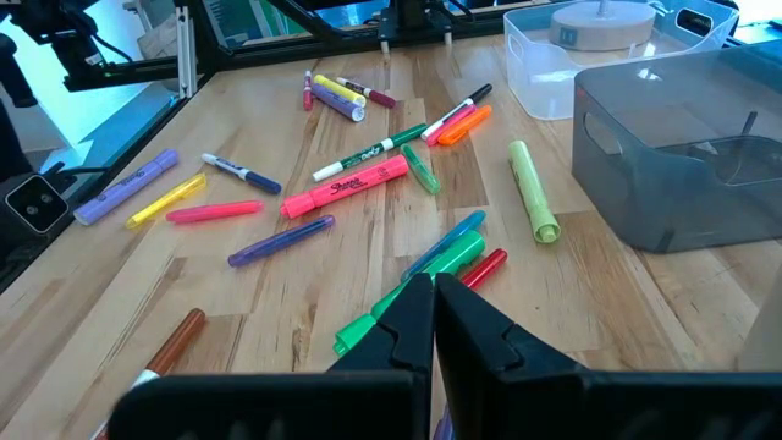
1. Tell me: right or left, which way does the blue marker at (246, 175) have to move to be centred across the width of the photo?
right
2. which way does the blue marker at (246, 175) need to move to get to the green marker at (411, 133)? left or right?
right
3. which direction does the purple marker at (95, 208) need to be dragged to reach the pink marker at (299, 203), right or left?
right
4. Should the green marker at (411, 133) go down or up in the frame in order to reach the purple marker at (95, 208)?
down
